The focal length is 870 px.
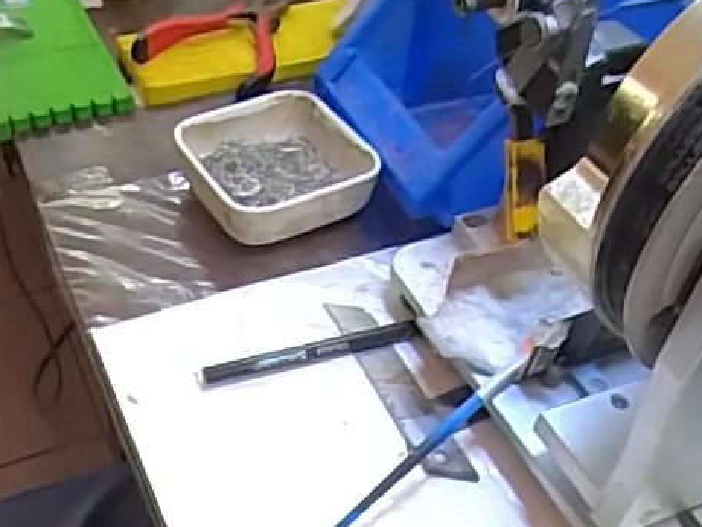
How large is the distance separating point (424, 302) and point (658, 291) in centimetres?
15.3

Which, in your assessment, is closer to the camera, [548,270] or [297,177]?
[548,270]

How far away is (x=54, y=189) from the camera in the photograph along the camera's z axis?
0.430 meters

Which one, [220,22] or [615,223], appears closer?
[615,223]

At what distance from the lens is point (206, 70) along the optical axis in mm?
510

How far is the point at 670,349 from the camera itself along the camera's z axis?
22.3cm

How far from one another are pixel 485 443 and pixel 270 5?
1.074 ft

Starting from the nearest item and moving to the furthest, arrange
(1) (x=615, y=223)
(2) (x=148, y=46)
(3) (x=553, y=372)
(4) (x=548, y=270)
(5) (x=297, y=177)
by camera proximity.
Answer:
(1) (x=615, y=223) < (3) (x=553, y=372) < (4) (x=548, y=270) < (5) (x=297, y=177) < (2) (x=148, y=46)

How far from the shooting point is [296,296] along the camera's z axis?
1.260ft

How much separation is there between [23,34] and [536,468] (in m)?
0.410

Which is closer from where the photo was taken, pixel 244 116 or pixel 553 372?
pixel 553 372

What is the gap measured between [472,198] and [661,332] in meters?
0.179

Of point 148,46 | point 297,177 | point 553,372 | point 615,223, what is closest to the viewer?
point 615,223

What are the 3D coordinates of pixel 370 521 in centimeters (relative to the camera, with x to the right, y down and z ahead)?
(0.7, 9.3, 31.1)

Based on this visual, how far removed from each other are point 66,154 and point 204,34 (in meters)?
0.127

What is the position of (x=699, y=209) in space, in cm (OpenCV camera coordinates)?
(7.5, -1.2, 19.6)

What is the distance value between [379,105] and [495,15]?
0.103m

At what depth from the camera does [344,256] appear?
41.1 cm

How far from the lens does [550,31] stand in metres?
0.290

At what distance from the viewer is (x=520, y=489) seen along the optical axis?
1.069 feet

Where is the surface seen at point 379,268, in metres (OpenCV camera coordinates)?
(0.013, 0.003, 0.406)

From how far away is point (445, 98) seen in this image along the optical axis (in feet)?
1.651

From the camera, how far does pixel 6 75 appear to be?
49.2cm
